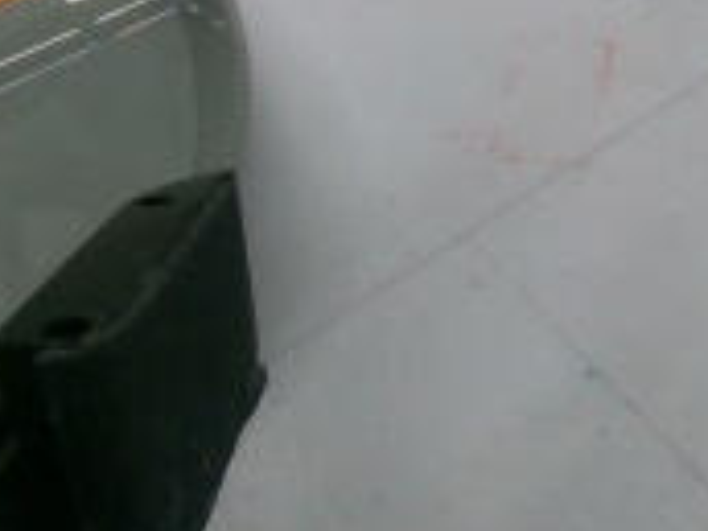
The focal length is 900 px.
<question>How far away does point column 500, row 51 sit from the point where this was shot?</question>
<answer>around 22.6 cm</answer>
<question>Quick one: depth of point column 380, row 446?</question>
<answer>around 17.1 cm</answer>
<question>Point column 129, row 179 or point column 557, row 339: which one is nearer the camera?</question>
<answer>point column 557, row 339</answer>
<question>I want to know how far point column 553, row 137 is from the camera.</question>
<answer>around 20.7 cm</answer>
<question>How far into the scene is point column 384, row 240, counting from the camera?</question>
<answer>around 19.8 cm</answer>
